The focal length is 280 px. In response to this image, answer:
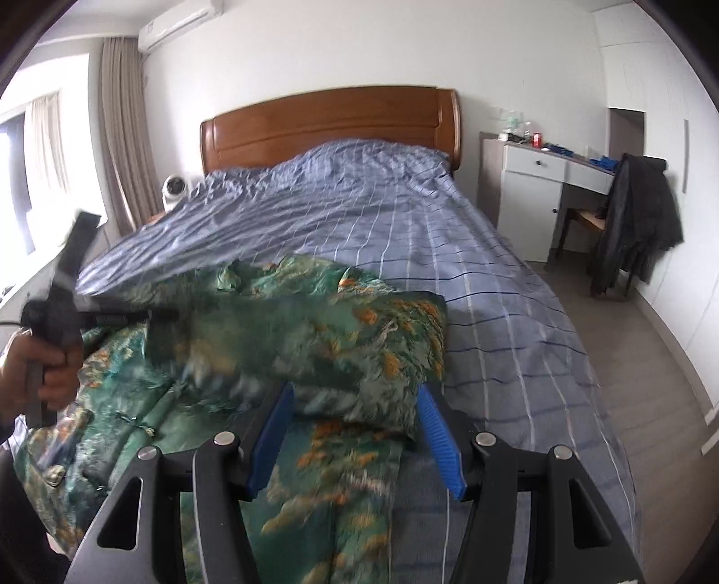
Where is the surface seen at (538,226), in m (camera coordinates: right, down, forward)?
(1.103, -0.507, 1.331)

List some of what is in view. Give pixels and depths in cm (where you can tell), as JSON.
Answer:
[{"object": "wooden headboard", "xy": [328, 121], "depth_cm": 144.9}, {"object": "dark coat", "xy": [638, 225]}, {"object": "small white fan", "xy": [176, 190], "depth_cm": 179.2}, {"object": "white desk", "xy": [535, 180], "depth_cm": 117.4}, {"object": "bed", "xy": [450, 252], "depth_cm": 51.8}, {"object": "green padded jacket", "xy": [324, 342]}]

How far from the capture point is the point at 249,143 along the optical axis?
156.1 cm

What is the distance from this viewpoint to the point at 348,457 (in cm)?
20.0

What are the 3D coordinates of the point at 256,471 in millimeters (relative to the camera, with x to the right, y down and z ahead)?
(-30, 49, 69)

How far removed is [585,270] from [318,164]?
76.13 inches

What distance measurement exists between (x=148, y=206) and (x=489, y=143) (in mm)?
2773

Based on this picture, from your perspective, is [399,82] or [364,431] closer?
[364,431]

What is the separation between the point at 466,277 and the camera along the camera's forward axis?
421 mm

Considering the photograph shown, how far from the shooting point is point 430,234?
24.81 inches

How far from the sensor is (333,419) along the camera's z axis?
23.2 centimetres

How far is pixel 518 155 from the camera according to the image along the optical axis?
111.3 centimetres

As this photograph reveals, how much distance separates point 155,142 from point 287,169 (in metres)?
1.644

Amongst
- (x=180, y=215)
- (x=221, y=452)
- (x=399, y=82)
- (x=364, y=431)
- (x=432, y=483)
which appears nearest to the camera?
(x=221, y=452)

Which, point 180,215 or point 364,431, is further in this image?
point 180,215

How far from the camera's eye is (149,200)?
1861 mm

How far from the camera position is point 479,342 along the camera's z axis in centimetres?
31.7

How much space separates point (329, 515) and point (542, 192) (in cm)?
172.5
